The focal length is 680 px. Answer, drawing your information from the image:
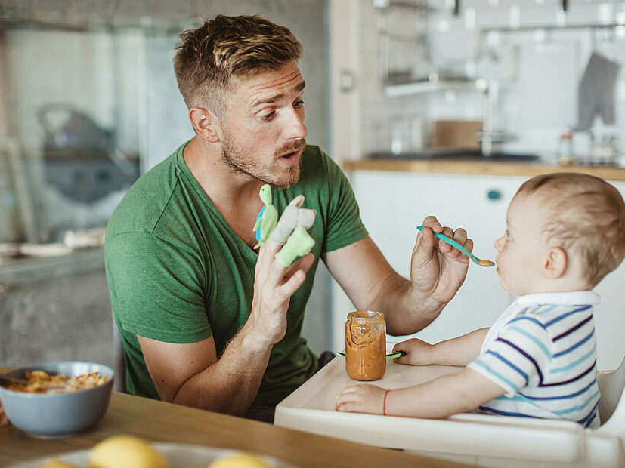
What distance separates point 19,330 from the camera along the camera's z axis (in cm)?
209

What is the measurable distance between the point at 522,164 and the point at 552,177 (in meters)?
1.76

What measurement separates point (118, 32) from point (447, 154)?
5.71 feet

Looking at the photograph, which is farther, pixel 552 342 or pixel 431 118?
pixel 431 118

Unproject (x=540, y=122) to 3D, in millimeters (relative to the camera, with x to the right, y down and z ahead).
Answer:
(1199, -586, 3601)

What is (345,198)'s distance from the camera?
1684 mm

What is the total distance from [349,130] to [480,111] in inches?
36.7

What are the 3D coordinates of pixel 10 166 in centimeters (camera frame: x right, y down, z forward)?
(-96, -22, 218)

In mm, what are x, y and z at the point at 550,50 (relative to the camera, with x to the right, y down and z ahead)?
(1220, -939, 3513)

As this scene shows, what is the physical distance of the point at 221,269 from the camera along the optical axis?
1392 millimetres

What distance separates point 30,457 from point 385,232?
248 cm

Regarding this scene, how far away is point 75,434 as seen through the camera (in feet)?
2.56

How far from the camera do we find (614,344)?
2.58 m

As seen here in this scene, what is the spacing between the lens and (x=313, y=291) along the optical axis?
123 inches

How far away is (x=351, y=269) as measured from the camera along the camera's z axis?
167 cm

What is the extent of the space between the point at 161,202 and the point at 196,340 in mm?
288

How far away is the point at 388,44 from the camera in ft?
11.4

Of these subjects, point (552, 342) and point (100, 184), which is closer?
point (552, 342)

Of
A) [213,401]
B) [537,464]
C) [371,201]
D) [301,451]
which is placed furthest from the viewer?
[371,201]

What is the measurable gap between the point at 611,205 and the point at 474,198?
6.04 feet

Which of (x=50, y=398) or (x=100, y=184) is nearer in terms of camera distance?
(x=50, y=398)

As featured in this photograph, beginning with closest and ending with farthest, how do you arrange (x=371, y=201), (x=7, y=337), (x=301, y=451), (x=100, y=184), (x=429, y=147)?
(x=301, y=451) < (x=7, y=337) < (x=100, y=184) < (x=371, y=201) < (x=429, y=147)

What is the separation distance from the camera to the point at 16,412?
76 cm
